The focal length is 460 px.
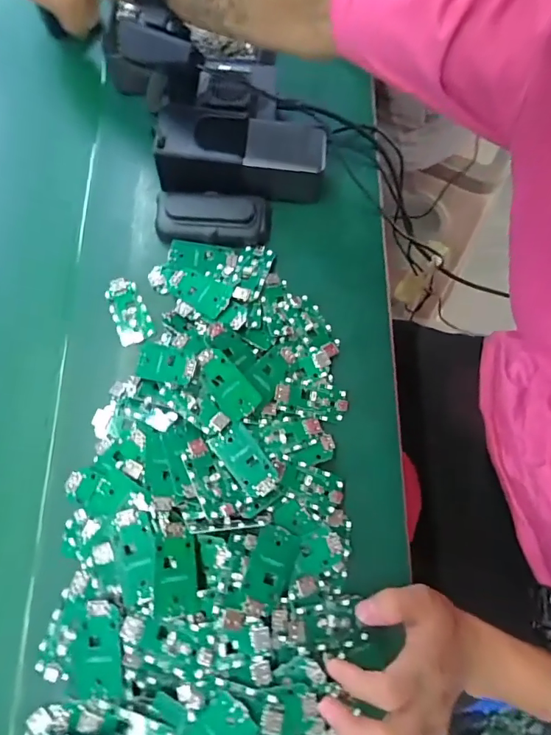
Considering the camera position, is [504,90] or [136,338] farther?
[136,338]

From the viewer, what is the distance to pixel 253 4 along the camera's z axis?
32.3 cm

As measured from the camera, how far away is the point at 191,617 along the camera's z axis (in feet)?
1.082

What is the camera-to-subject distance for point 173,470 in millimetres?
357

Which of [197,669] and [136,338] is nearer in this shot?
[197,669]

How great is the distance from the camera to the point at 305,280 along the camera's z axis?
1.422ft

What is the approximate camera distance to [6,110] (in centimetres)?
55.7

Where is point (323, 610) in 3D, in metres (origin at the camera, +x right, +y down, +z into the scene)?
(0.036, 0.180, 0.339)

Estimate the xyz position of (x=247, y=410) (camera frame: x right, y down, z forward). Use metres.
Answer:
(-0.023, 0.036, 0.378)

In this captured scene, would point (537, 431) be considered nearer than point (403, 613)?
No

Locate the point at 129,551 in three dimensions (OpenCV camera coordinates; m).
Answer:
(-0.107, 0.134, 0.334)

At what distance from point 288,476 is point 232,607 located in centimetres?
10.2

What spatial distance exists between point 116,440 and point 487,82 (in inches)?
14.07

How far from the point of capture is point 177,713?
31.4 centimetres

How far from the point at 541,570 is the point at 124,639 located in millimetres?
393

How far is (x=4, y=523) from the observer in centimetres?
70.9

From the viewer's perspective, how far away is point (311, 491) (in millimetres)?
368

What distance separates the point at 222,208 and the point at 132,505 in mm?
274

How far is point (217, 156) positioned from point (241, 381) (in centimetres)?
20.7

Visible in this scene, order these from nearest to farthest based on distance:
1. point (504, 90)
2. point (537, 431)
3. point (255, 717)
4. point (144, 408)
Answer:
1. point (504, 90)
2. point (255, 717)
3. point (144, 408)
4. point (537, 431)

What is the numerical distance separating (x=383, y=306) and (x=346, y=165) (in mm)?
158

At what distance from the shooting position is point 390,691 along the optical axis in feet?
0.931

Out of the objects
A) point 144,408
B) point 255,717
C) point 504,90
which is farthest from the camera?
point 144,408
